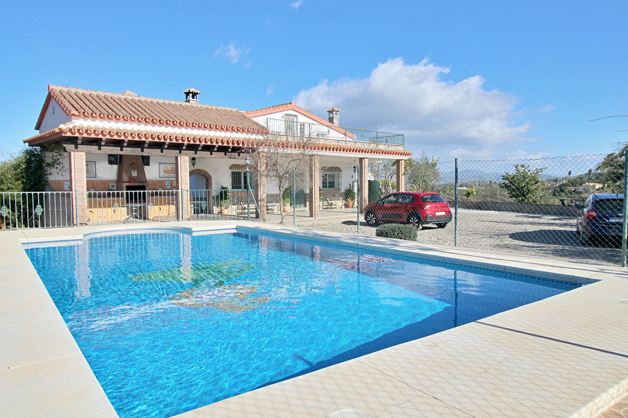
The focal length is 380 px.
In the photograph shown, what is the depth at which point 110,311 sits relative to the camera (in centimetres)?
534

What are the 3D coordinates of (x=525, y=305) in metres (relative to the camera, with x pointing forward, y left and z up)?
(4.72, -2.60, -1.19)

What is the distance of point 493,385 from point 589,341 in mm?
1427

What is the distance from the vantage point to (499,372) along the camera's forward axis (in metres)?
2.78

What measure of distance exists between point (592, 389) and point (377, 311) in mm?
2942

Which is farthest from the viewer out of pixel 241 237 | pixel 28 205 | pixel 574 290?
pixel 28 205

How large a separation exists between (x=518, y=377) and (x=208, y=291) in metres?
4.75

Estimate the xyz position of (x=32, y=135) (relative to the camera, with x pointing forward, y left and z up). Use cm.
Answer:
(1919, 1408, 371)

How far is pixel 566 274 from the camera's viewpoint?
5.87 metres

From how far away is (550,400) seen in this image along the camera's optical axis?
239 centimetres

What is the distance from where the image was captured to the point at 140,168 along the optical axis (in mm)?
17469

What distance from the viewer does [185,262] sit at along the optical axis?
28.1ft

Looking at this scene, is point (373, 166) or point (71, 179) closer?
point (71, 179)

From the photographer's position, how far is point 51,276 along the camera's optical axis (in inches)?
287

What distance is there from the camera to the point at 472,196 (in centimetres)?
2548

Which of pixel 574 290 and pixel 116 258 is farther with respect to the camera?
pixel 116 258

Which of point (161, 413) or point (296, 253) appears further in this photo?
point (296, 253)

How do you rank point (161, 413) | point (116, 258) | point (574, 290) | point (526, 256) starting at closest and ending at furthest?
point (161, 413) < point (574, 290) < point (526, 256) < point (116, 258)

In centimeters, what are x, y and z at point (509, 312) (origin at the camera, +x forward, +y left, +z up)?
(428, -219, -115)

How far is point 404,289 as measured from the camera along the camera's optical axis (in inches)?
246

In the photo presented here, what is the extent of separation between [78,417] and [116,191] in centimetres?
1579

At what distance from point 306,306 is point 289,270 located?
2.22m

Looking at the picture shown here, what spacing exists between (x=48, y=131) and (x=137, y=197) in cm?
418
